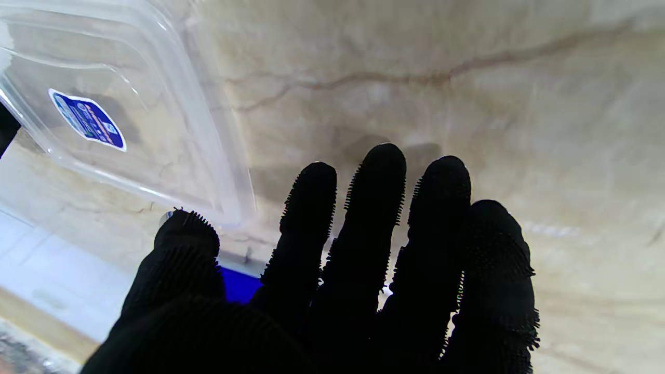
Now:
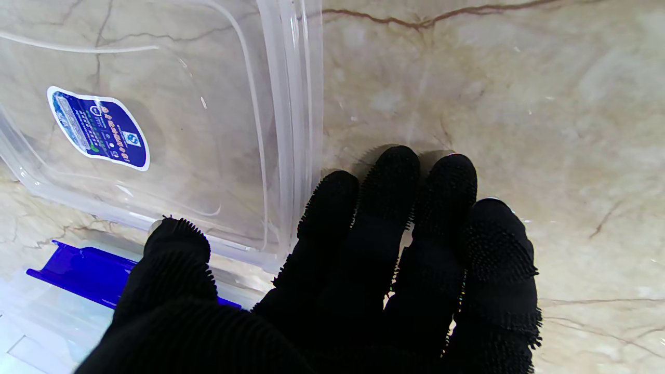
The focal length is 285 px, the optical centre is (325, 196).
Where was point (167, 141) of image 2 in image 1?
[240, 180]
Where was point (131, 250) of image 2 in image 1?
[224, 259]
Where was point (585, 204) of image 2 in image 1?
[636, 215]
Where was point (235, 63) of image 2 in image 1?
[285, 122]
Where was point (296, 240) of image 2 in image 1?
hidden
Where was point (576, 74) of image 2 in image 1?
[602, 104]
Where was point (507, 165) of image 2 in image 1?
[544, 184]
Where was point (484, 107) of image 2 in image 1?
[511, 138]
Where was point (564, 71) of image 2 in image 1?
[589, 102]
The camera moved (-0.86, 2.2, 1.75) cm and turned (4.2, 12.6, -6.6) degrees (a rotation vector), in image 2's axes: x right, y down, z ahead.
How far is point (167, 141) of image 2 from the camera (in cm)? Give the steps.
Same point in image 1: (240, 180)
Lens distortion: small
Corrected for the turn = (240, 180) rotated by (-4.2, -12.6, 6.6) degrees = (168, 186)
Parallax in y = 186 - 141 = 45 px
Pixels from centre = 186 - 196 = -10 px
Depth = (focal length · move down - pixels from centre · move ahead) / parallax = (285 · 2.2 - (-10) · 1.75) / 45 = (627 - (-17.5)) / 45 = 644.5 / 45 = 14.3 cm
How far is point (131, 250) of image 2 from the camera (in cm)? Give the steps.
Same point in image 1: (224, 259)
Lens distortion: small
Corrected for the turn = (224, 259) rotated by (-4.2, -12.6, 6.6) degrees = (134, 272)
Parallax in y = 272 - 250 = 22 px
Pixels from centre = 272 - 196 = 76 px
Depth = (focal length · move down - pixels from centre · move ahead) / parallax = (285 · 2.2 - 76 · 1.75) / 22 = (627 - 133) / 22 = 494 / 22 = 22.5 cm
